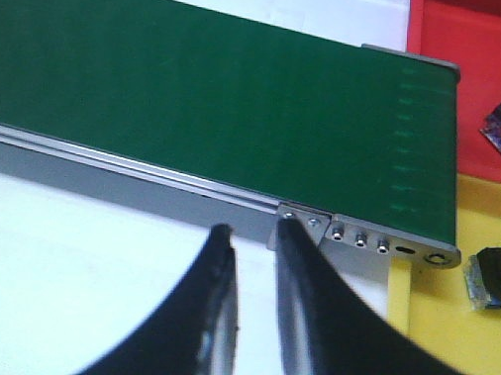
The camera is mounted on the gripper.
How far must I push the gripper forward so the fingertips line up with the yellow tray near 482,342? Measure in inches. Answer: 6.3in.
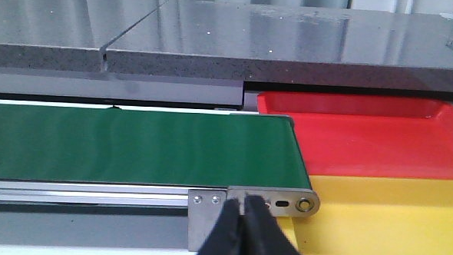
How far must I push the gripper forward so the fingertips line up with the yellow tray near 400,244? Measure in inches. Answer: 8.1in.
